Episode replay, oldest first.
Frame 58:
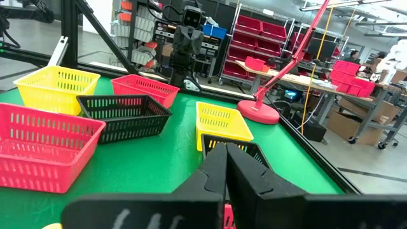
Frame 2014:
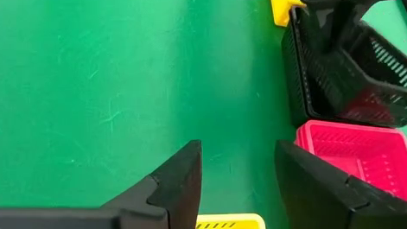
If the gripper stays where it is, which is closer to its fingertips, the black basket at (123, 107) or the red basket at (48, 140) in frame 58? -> The red basket
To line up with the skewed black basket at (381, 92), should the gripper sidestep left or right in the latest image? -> Right
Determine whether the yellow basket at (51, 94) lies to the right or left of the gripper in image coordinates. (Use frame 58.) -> Left
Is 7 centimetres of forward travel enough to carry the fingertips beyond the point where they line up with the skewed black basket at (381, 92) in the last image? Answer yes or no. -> No
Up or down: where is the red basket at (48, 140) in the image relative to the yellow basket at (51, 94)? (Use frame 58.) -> Down
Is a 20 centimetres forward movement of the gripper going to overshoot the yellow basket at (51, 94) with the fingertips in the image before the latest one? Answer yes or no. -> No
